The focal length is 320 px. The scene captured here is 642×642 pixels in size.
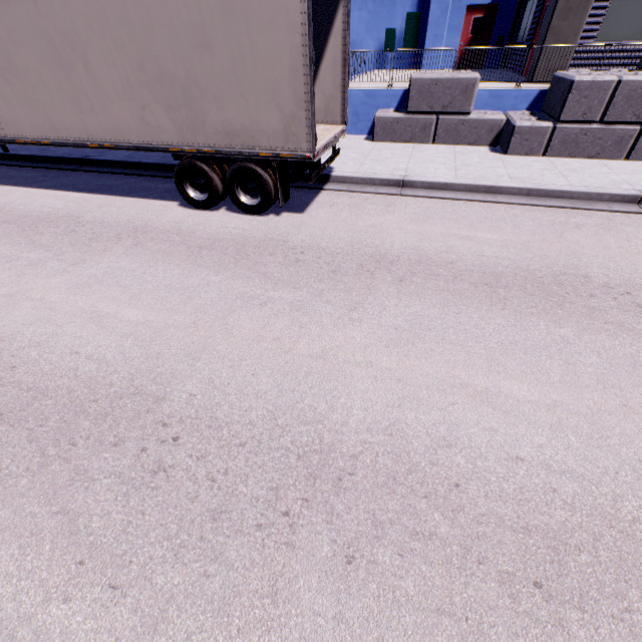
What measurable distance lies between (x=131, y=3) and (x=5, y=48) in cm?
327

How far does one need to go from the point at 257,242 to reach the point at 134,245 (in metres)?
2.36

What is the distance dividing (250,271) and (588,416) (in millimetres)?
4749

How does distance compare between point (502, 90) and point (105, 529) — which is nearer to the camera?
point (105, 529)

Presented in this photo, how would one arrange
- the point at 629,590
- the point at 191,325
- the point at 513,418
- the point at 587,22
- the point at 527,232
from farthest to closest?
the point at 587,22, the point at 527,232, the point at 191,325, the point at 513,418, the point at 629,590

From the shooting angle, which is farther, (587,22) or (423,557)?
(587,22)

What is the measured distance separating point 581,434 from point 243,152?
6697 mm

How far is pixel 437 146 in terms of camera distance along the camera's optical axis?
10328 mm

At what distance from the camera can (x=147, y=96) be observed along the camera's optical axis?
20.0 feet

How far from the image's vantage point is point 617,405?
10.7 ft

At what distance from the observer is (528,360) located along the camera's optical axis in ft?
12.3

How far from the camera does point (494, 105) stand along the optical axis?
33.8 ft

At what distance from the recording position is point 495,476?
275 centimetres

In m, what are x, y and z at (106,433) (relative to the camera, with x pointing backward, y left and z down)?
(-3.14, 2.10, 1.11)

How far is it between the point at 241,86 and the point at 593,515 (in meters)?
7.25

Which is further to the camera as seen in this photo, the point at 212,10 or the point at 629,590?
the point at 212,10

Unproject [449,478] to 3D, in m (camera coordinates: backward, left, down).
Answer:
(-2.75, -1.10, 1.35)

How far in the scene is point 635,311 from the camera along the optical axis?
4355 millimetres

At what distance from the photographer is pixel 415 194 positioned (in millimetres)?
7715

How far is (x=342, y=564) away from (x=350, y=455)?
2.66 ft

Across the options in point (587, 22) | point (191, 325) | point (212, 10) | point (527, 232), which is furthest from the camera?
point (587, 22)

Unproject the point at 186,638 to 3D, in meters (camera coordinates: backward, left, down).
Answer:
(-2.04, 0.86, 2.02)

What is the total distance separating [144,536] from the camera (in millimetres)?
2475
